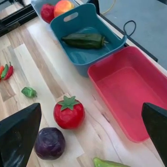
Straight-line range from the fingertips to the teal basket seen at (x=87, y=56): 346 millimeters.
